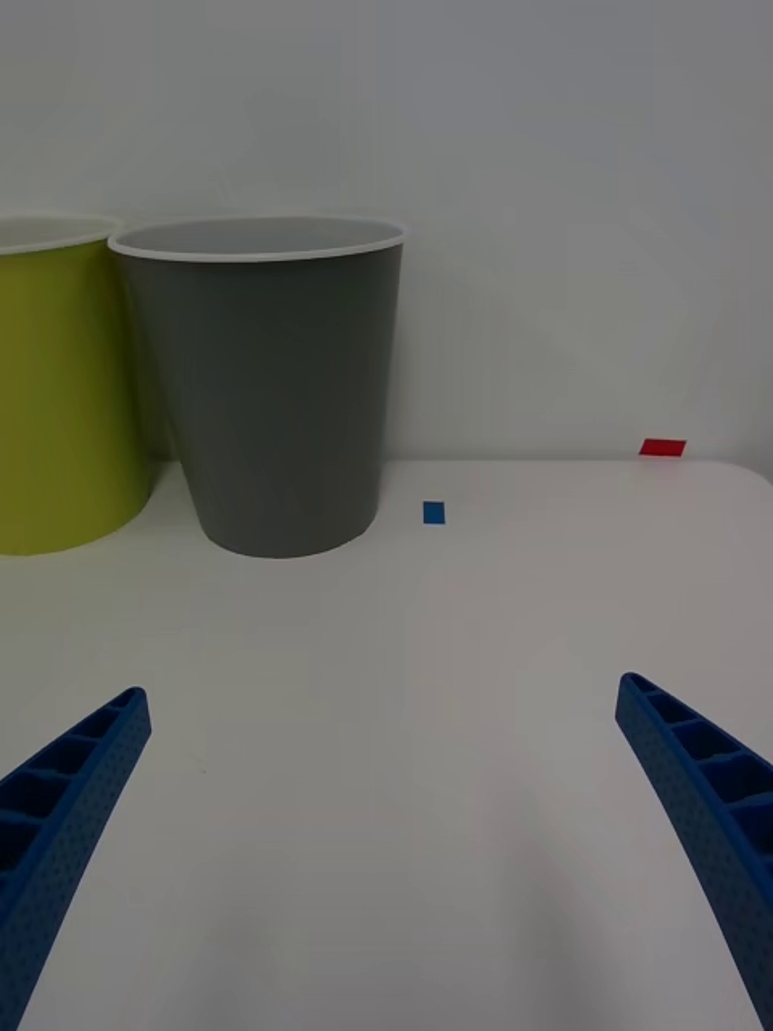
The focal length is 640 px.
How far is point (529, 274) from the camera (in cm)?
55.5
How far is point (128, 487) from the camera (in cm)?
53.3
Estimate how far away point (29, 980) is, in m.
0.088
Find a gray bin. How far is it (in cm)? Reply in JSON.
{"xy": [272, 371], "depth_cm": 40.5}
